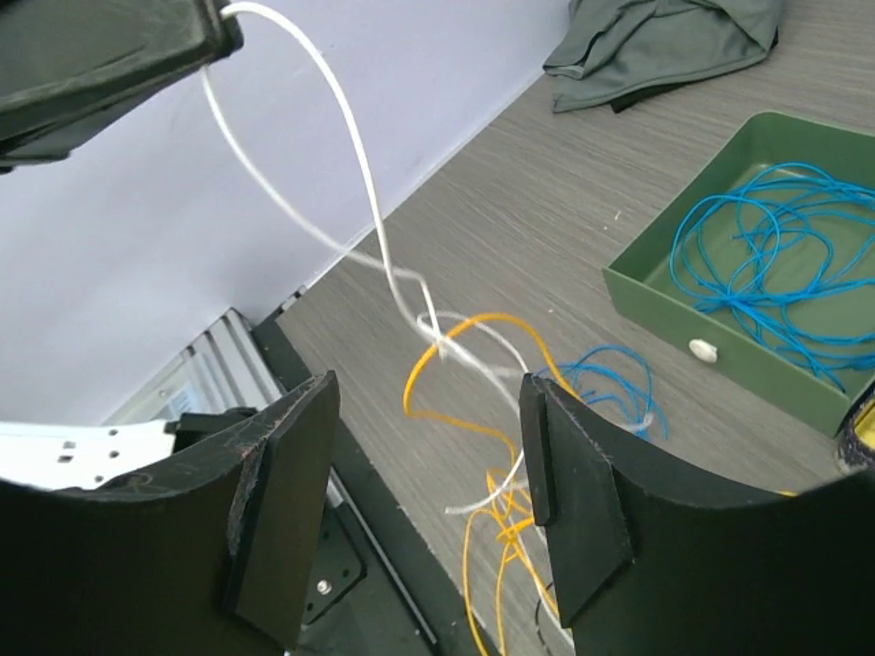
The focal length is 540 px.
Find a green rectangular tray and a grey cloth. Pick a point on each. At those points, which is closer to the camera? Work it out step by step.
Green rectangular tray: pixel (645, 294), depth: about 39.5 cm
Grey cloth: pixel (624, 47), depth: about 60.0 cm
Comparison: 39.5 < 60.0
Closer: green rectangular tray
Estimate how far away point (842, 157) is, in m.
0.414
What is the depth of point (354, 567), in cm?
43.4
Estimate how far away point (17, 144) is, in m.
0.140
